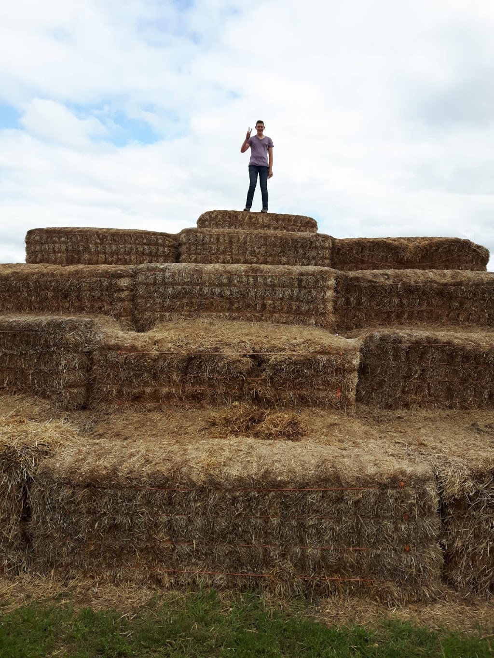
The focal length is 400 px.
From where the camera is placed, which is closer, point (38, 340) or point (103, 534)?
point (103, 534)

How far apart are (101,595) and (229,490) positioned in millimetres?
1445

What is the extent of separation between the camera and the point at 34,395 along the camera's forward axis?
19.9 ft

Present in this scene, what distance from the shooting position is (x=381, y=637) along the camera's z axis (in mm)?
3160

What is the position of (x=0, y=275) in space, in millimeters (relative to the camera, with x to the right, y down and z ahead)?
(-4757, -1037, 7664)

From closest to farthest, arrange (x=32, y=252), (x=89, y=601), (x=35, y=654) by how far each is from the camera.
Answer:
(x=35, y=654) < (x=89, y=601) < (x=32, y=252)

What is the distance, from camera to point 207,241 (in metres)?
9.26

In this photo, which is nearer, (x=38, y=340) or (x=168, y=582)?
(x=168, y=582)

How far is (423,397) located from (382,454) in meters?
2.33

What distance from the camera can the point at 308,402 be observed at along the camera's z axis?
218 inches

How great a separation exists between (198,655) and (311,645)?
85 centimetres

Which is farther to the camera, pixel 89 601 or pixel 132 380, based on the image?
pixel 132 380

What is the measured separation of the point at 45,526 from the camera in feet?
12.4

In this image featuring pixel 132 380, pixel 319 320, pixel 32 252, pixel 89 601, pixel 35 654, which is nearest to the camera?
pixel 35 654

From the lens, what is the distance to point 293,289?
7266mm

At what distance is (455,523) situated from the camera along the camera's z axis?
377 cm

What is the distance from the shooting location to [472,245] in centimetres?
916

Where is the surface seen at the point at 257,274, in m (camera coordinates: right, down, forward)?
(0.19, -0.99, 7.29)

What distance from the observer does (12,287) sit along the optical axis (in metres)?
7.69

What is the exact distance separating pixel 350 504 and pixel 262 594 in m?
1.10

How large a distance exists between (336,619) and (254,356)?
307cm

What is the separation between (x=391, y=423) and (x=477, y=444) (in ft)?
3.95

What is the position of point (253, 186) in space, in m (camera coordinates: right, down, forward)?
(0.17, -3.72, 10.41)
